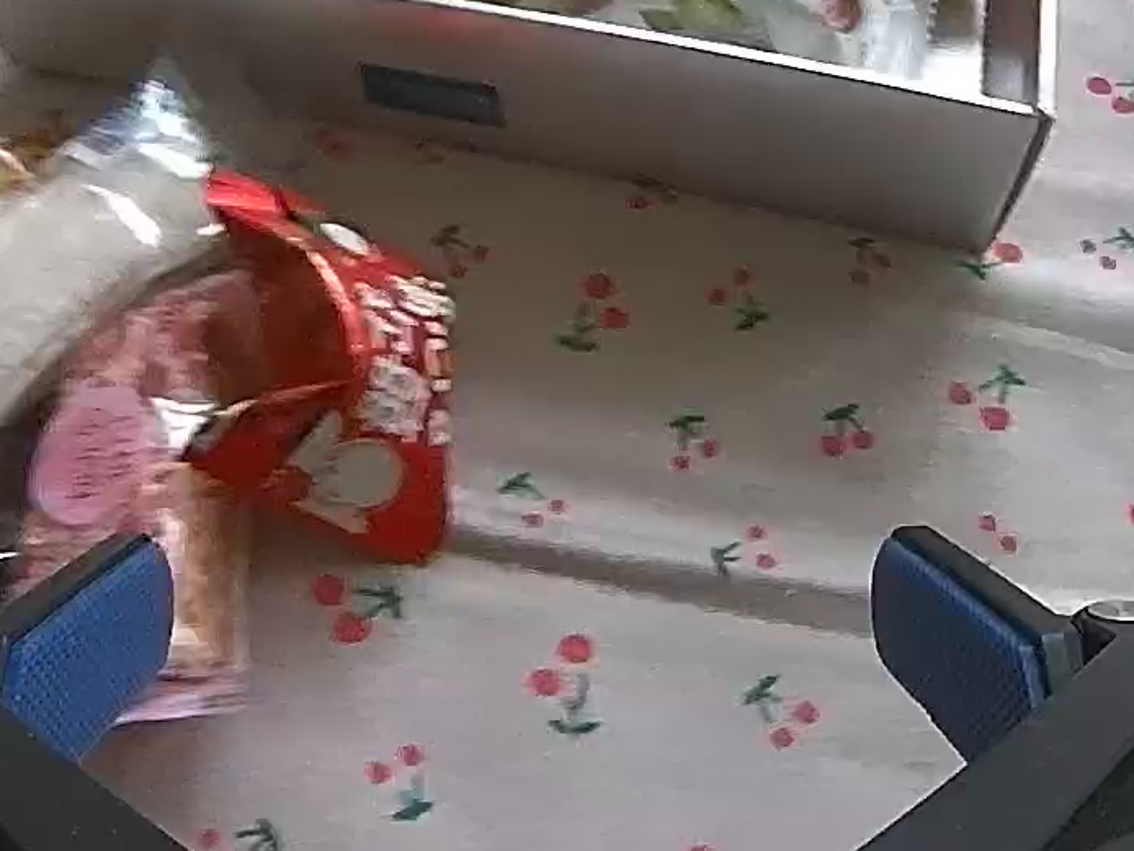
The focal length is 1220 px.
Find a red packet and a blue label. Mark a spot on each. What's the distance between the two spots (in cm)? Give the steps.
Red packet: at (343, 441), depth: about 20.3 cm
Blue label: at (471, 103), depth: about 25.7 cm
Offset in the image plane: about 6.6 cm
Depth offset = 25.7 - 20.3 = 5.4 cm
Total distance = sqrt(offset in the image plane^2 + depth offset^2) = sqrt(6.6^2 + 5.4^2) = 8.5 cm
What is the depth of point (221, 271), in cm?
22.8
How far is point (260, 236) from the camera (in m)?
0.215
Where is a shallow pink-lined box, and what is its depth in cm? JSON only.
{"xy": [933, 154], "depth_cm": 22.9}
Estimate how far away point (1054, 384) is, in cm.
23.1
